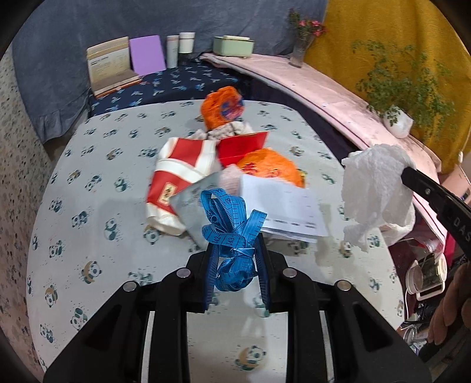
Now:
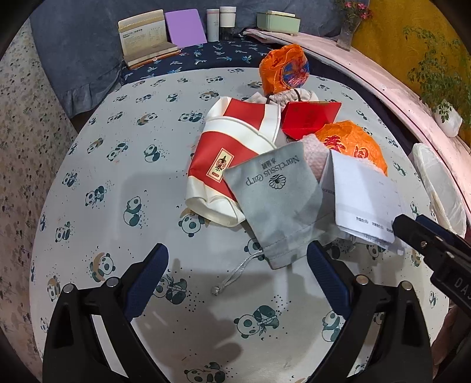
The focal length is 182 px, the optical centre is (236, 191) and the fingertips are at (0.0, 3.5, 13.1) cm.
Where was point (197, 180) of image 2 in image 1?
[152, 205]
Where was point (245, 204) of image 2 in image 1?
[185, 219]
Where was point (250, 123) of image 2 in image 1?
[188, 162]
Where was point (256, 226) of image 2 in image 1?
[193, 233]
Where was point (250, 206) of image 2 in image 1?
[188, 220]
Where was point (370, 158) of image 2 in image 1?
[281, 176]
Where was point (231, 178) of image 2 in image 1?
[174, 202]
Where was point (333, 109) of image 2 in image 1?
[261, 138]
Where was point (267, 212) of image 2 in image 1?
[198, 224]
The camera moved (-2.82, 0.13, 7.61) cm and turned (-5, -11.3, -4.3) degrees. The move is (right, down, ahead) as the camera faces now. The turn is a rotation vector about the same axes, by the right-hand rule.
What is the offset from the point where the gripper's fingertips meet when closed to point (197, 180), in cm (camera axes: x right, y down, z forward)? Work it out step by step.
Same point in image 1: (152, 205)
Lens distortion: small
Corrected for the turn = (152, 205) rotated by (5, 11.3, 4.3) degrees = (192, 184)
Disparity in x = 192 − 197 = -5 px, too small to triangulate
Depth ≈ 14.8 cm
Right of the camera = (x − centre x) × depth ÷ focal length = (197 − 236) × 14.8 ÷ 182 = -3.2 cm
Down from the camera = (y − centre y) × depth ÷ focal length = (180 − 191) × 14.8 ÷ 182 = -0.9 cm
Offset = (right, down, depth) − fingertips = (-3.2, -0.9, 14.8) − (0.0, 3.5, 13.1) = (-3.2, -4.4, 1.7) cm
Between the fingers? no
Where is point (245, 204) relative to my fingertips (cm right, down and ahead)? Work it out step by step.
Same point in image 1: (185, 219)
Lens distortion: too large to triangulate
Depth ≈ 14.7 cm
Right of the camera = (x − centre x) × depth ÷ focal length = (245 − 236) × 14.7 ÷ 182 = 0.7 cm
Down from the camera = (y − centre y) × depth ÷ focal length = (204 − 191) × 14.7 ÷ 182 = 1.1 cm
Offset = (right, down, depth) − fingertips = (0.7, 1.1, 14.7) − (0.0, 3.5, 13.1) = (0.7, -2.4, 1.6) cm
Between the fingers? no
